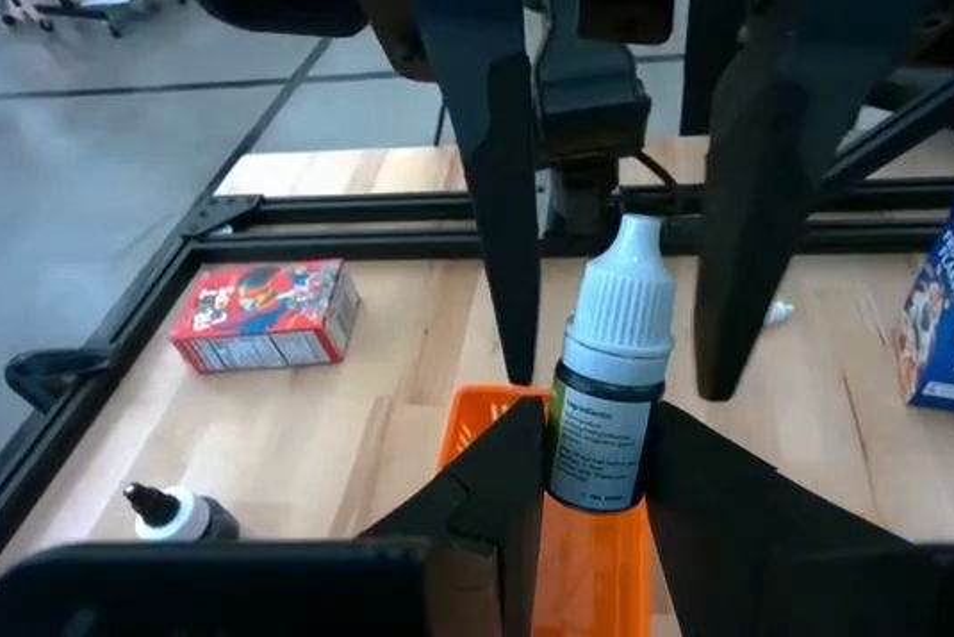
Depth-wise, of the bottle at 608,388 and the orange tray, the nearer is the bottle.
The width of the bottle at 608,388 is 1.6 cm.
distance from the bottle at 608,388 to the orange tray at 596,573 is roughly 26.6 cm
The maximum extent of the bottle at 608,388 is roughly 4.8 cm.
